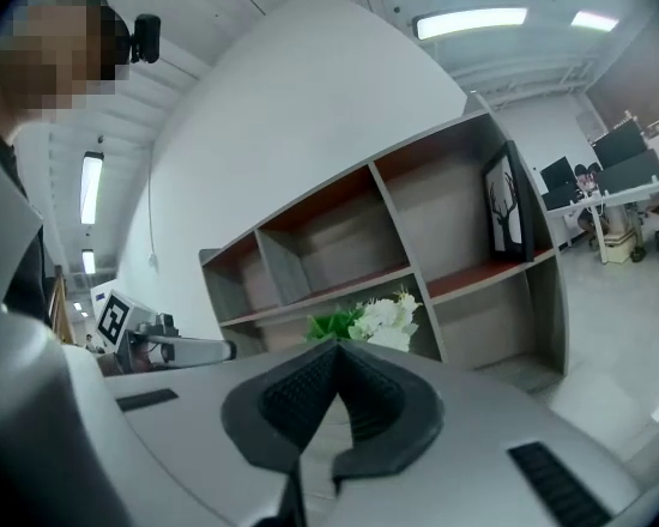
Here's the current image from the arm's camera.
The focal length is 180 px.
(1) Looking at this photo, what's the depth of the surface at (x=188, y=274)? (in inches)
Solution: about 34.0 inches
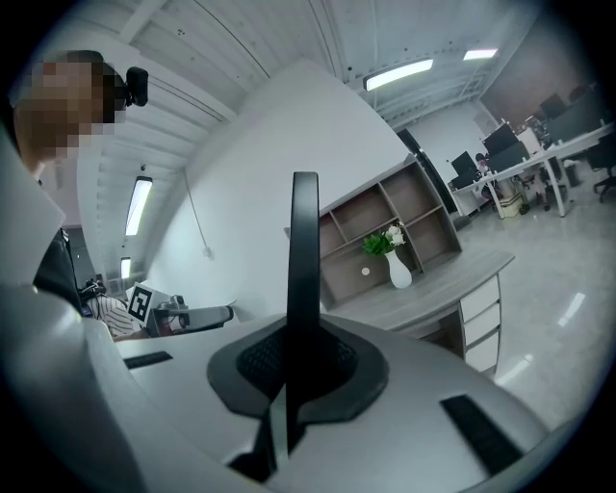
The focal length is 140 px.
(2) Looking at this photo, what's the depth of the surface at (x=407, y=194)? (in inches)
Solution: about 29.8 inches
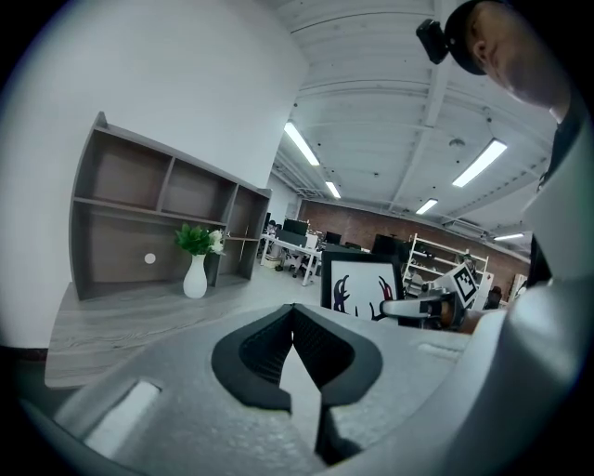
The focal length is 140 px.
(3) Looking at this photo, what's the depth of the surface at (x=240, y=302)? (in inches)
Solution: about 24.0 inches
